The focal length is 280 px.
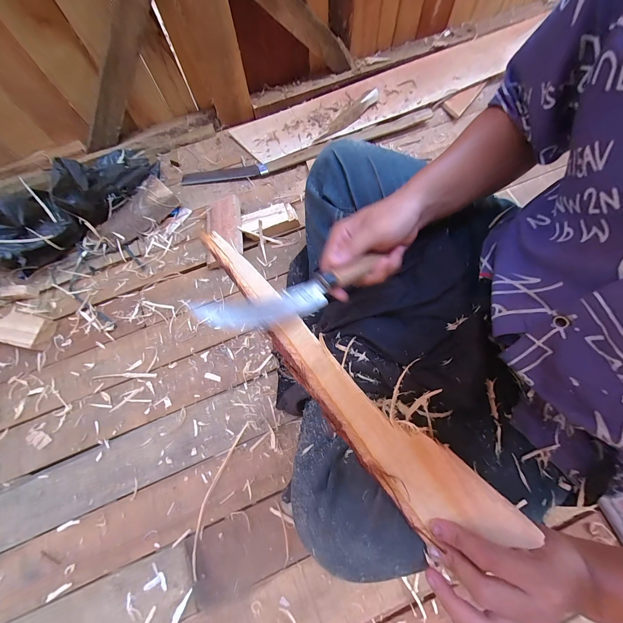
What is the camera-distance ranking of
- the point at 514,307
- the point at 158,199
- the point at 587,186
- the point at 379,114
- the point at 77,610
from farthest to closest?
the point at 379,114
the point at 158,199
the point at 77,610
the point at 514,307
the point at 587,186

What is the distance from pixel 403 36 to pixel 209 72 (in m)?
0.508

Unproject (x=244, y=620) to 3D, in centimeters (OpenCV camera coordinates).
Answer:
(-9.5, 43.5, 39.3)

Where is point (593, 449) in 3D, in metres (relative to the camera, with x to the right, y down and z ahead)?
(0.297, 0.145, 0.294)

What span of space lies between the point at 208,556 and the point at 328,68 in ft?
3.411

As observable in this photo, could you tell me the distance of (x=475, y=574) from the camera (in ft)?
0.676

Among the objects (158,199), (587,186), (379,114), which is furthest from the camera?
(379,114)

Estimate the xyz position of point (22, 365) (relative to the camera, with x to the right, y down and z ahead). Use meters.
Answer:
(-0.559, 0.104, 0.540)

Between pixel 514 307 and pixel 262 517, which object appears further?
pixel 262 517

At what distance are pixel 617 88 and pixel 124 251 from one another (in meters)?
0.734

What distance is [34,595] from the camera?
0.414 metres

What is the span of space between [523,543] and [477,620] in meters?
0.066

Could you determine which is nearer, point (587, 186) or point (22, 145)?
point (587, 186)

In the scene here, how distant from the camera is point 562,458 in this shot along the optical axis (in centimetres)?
29.6

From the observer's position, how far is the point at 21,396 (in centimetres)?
50.9

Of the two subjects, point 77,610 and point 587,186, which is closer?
point 587,186

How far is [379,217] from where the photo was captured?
267 millimetres

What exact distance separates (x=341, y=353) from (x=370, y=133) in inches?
23.24

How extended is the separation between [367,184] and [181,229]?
0.431m

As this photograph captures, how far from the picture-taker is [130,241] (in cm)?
60.6

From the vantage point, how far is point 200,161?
679 mm

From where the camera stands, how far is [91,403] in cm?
50.7

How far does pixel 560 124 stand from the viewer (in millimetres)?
275
